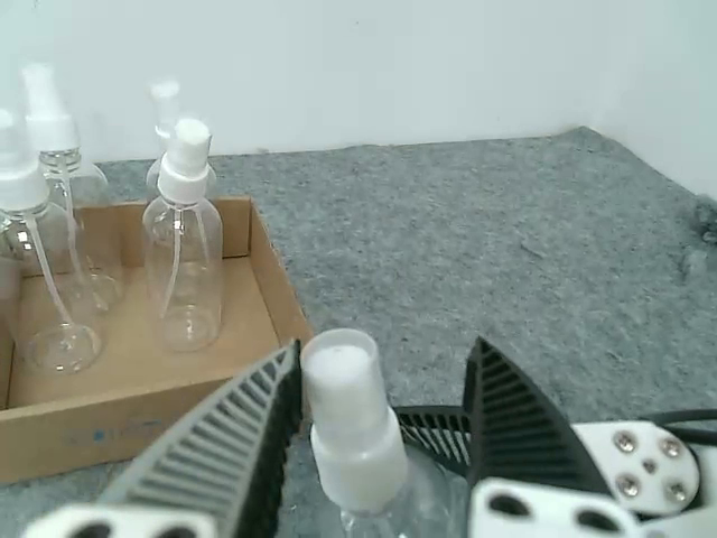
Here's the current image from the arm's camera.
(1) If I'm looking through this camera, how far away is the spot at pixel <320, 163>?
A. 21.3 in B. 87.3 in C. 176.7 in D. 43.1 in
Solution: A.
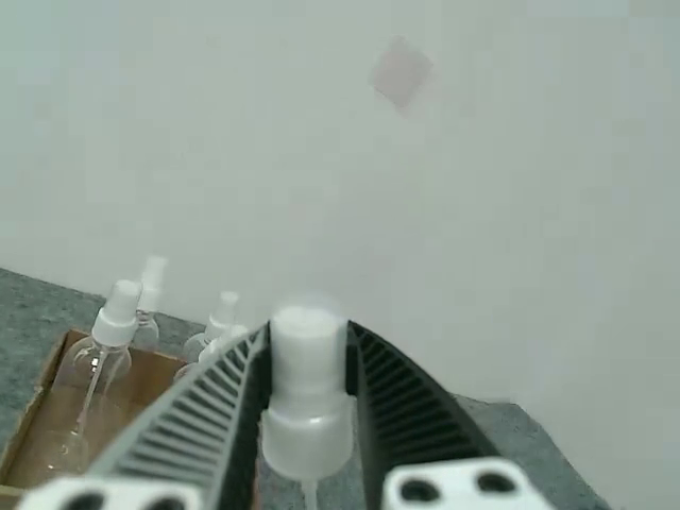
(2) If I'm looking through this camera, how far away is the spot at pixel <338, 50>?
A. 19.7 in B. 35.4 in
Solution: A.
